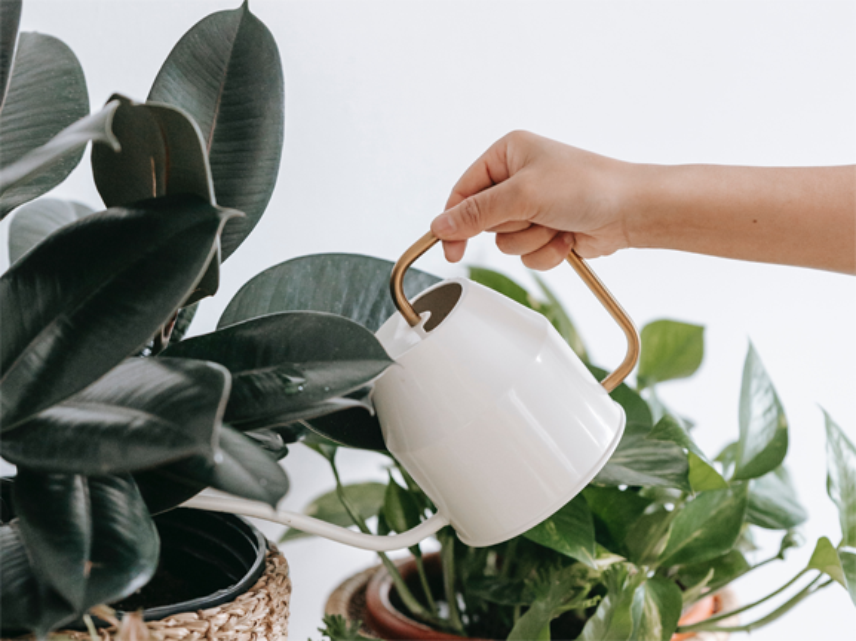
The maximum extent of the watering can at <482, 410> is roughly 29 cm.
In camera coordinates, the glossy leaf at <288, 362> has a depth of 57 cm.
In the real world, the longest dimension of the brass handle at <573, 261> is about 17 cm.
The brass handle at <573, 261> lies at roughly 71 cm from the camera.
